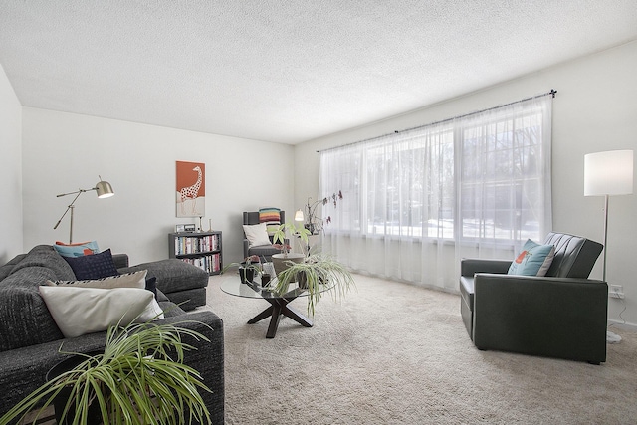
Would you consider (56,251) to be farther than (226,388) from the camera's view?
Yes

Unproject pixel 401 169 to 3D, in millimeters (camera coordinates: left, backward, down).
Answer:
(-1201, -4551, -618)

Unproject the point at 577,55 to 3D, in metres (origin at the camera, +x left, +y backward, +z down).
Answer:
(-2.38, -2.90, -1.45)

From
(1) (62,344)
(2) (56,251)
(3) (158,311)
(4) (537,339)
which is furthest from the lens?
(2) (56,251)

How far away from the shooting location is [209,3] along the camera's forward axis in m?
2.12

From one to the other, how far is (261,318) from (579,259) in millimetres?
2586

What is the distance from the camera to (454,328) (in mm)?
2840

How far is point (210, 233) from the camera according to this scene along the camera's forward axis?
206 inches

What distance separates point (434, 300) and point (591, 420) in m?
2.11

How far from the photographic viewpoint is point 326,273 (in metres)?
2.38

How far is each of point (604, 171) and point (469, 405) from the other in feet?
6.92

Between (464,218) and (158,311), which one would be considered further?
(464,218)

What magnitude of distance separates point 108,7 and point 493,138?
371 cm

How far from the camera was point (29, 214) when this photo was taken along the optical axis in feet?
13.4

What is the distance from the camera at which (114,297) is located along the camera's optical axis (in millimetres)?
1362

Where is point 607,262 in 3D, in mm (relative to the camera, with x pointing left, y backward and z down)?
(-2594, -2826, 447)

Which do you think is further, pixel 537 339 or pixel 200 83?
pixel 200 83

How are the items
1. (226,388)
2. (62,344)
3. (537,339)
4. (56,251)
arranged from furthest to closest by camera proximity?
(56,251), (537,339), (226,388), (62,344)

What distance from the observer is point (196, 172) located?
213 inches

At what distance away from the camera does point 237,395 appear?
6.06 ft

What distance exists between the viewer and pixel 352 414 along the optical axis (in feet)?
5.51

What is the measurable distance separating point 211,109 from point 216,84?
0.96m

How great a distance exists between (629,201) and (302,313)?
3131mm
